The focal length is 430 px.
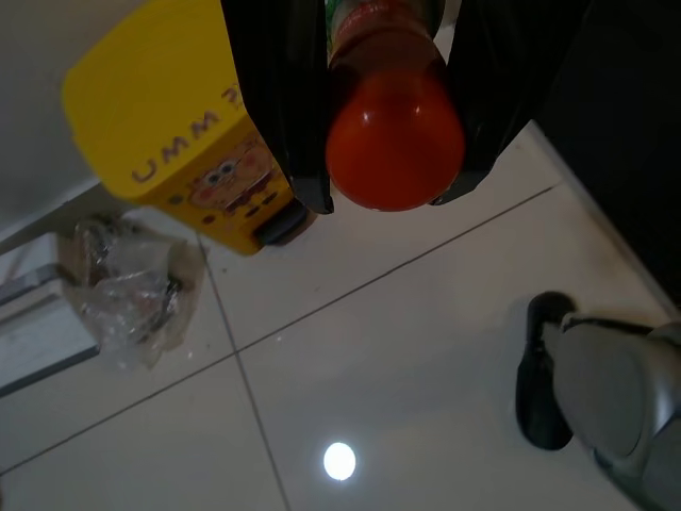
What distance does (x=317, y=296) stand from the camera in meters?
0.61

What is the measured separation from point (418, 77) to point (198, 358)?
0.61 m

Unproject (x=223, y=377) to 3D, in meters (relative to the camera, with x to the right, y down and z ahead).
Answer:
(-0.164, 0.177, 0.606)

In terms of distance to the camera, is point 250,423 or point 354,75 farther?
point 250,423

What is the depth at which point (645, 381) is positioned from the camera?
0.22 metres

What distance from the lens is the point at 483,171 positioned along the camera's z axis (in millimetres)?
79

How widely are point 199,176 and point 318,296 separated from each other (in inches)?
11.00

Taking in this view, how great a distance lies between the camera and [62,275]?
57.6cm

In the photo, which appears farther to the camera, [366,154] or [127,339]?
[127,339]

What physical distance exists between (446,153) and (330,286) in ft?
1.78

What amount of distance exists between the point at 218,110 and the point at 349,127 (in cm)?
31.8

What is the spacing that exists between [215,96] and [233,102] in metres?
0.02

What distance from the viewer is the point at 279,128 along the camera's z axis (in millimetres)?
70

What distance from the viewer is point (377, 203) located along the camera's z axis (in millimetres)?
77

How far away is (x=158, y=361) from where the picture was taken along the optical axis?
0.62 meters

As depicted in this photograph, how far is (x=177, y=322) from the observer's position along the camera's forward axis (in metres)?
0.62

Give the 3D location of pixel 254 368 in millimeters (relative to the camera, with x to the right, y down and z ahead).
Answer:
(-120, 164, 603)

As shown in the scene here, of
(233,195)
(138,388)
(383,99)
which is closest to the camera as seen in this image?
(383,99)

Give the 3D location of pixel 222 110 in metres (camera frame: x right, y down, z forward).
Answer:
(-0.097, -0.116, 0.354)

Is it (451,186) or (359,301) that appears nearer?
(451,186)

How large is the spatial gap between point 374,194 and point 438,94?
19mm

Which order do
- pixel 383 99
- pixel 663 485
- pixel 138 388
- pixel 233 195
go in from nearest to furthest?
pixel 383 99
pixel 663 485
pixel 233 195
pixel 138 388

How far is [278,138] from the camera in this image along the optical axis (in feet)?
0.24
